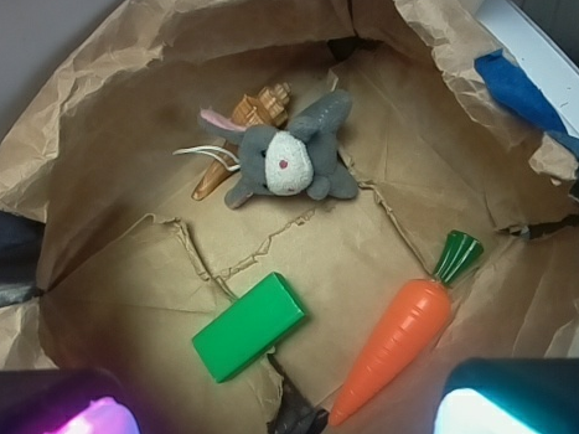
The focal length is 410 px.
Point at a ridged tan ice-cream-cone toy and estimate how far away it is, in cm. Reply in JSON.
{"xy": [260, 106], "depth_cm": 23.5}
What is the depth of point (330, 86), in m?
0.249
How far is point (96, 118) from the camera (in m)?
0.193
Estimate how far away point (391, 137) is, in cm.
25.5
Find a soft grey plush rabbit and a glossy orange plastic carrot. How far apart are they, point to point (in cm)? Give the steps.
Soft grey plush rabbit: at (291, 161), depth ~ 20.4 cm
Glossy orange plastic carrot: at (398, 336), depth ~ 22.0 cm
Difference across the image ~ 10.8 cm
Depth difference = 22.0 - 20.4 = 1.6 cm
Total distance = sqrt(difference across the image**2 + depth difference**2) = sqrt(10.8**2 + 1.6**2) = 10.9 cm
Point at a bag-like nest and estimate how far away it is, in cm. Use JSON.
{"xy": [97, 112], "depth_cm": 18.6}
